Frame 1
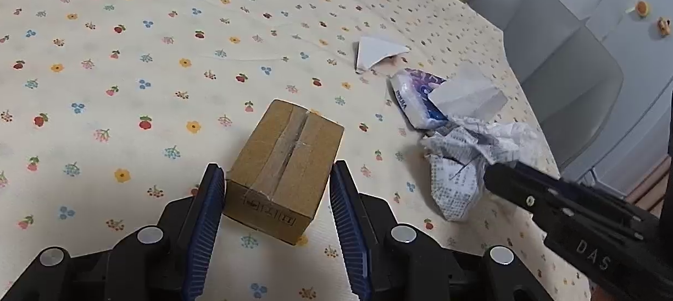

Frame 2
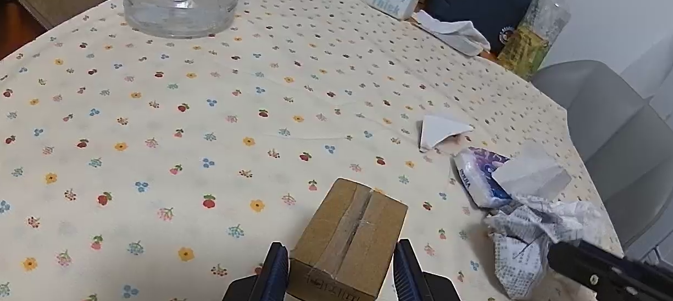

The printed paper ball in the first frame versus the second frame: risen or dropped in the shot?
risen
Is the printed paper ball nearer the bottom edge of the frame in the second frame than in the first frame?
yes
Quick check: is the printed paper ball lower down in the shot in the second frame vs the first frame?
yes
